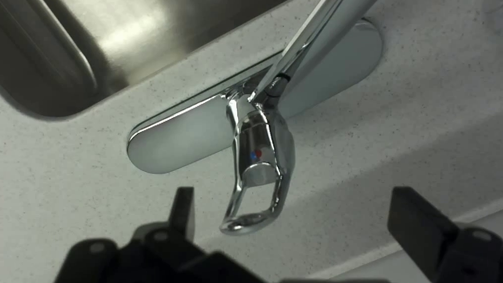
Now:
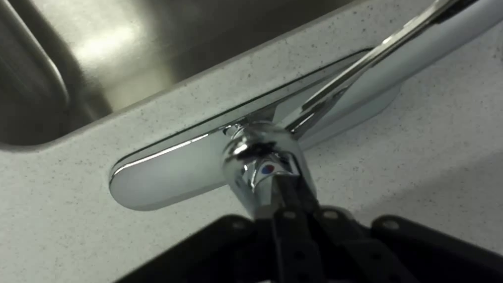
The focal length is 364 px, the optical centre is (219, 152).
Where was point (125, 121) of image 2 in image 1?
[137, 92]
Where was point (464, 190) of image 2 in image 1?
[458, 151]
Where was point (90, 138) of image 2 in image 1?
[109, 107]
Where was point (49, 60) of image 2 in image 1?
[80, 53]
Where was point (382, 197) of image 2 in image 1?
[380, 162]
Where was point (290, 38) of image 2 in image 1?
[274, 12]
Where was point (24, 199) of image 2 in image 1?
[58, 163]
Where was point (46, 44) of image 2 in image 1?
[77, 38]
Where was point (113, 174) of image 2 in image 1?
[129, 140]
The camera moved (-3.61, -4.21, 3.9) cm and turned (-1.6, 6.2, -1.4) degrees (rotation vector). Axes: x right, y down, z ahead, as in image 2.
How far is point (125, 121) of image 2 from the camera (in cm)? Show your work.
Same point in image 1: (137, 92)
Lens distortion: small
Without the rotation = (137, 92) rotated by (1.6, -6.2, 1.4) degrees = (96, 77)
Parallax in y = 77 - 121 = -44 px
Pixels from centre = 77 - 152 = -75 px
Depth = (focal length · move down - pixels from centre · move ahead) / parallax = (364 · (-4.21) - (-75) · 3.9) / (-44) = (-1532.44 - (-292.5)) / (-44) = -1239.94 / (-44) = 28.2 cm
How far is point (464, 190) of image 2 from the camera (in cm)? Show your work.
Same point in image 1: (458, 151)
Lens distortion: small
Without the rotation = (458, 151) rotated by (1.6, -6.2, 1.4) degrees = (405, 146)
Parallax in x = 405 - 464 = -59 px
Pixels from centre = 405 - 219 = 186 px
Depth = (focal length · move right - pixels from centre · move ahead) / parallax = (364 · (-3.61) - 186 · 3.9) / (-59) = (-1314.04 - 725.4) / (-59) = -2039.44 / (-59) = 34.6 cm
